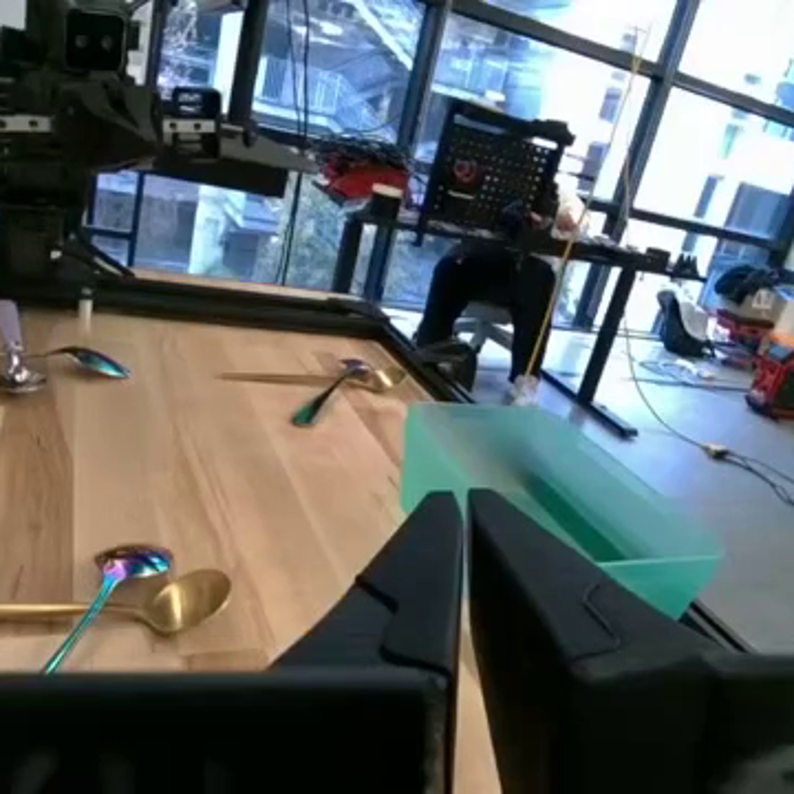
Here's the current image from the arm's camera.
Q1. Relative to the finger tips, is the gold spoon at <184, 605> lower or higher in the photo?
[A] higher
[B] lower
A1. B

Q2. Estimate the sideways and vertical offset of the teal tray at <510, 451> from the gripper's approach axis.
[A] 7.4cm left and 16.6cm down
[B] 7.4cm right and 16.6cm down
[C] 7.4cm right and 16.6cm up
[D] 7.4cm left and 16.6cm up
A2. B

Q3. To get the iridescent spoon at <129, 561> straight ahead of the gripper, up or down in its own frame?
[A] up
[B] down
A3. B

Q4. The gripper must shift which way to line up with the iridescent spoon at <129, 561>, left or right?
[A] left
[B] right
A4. A

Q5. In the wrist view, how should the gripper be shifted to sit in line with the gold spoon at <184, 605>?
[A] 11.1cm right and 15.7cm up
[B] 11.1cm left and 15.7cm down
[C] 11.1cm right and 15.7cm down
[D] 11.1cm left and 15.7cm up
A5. B

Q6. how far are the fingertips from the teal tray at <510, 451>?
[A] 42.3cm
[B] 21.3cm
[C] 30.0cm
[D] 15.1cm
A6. A

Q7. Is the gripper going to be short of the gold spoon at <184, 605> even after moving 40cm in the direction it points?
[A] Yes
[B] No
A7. B

